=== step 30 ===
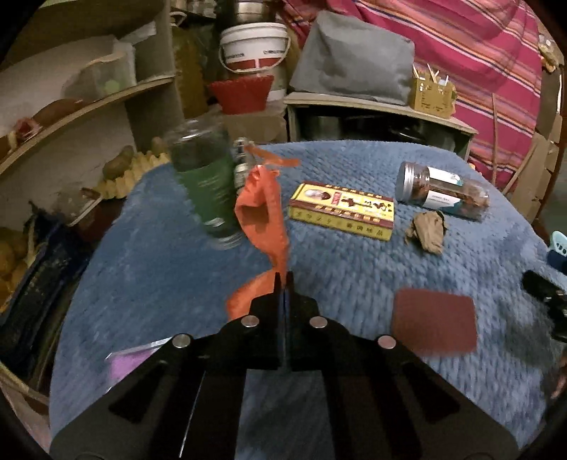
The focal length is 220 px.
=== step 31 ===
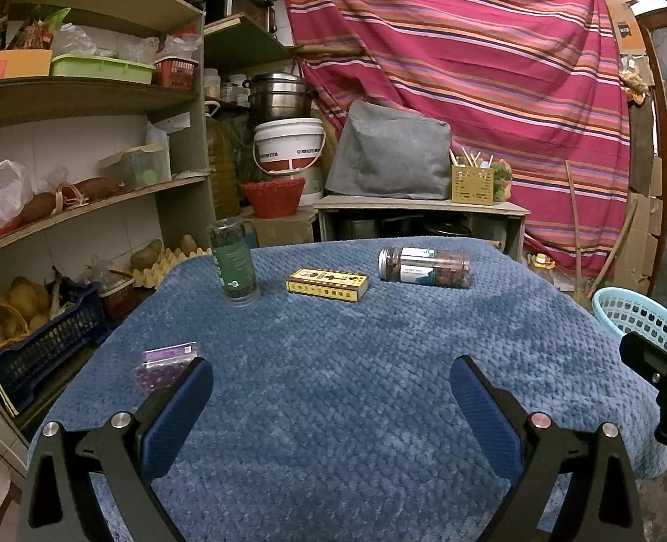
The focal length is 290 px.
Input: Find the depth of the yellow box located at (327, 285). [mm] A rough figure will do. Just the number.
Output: 438
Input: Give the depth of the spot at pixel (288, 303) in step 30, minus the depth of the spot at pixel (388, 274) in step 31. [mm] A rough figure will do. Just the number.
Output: -375
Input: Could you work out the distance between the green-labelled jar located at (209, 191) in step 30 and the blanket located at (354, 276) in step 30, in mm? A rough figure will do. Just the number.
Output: 152
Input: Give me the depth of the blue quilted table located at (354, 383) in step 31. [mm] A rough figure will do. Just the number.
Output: 266
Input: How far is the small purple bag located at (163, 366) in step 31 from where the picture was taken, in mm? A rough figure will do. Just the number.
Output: 280
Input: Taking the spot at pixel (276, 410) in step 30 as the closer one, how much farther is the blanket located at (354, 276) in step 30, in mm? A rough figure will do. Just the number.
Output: 85
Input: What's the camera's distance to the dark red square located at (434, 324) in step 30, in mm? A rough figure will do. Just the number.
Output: 137
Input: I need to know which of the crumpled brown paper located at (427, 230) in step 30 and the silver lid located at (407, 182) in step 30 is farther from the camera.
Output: silver lid
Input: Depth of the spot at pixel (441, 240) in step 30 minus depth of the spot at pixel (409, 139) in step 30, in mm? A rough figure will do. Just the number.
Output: -509
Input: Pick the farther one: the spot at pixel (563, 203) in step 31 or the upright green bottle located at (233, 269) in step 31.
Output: spot at pixel (563, 203) in step 31
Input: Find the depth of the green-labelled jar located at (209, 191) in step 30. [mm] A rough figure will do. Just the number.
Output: 180
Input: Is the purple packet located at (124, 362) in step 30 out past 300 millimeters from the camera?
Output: No
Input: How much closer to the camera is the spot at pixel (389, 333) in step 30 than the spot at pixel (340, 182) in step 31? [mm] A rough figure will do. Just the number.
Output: 1021
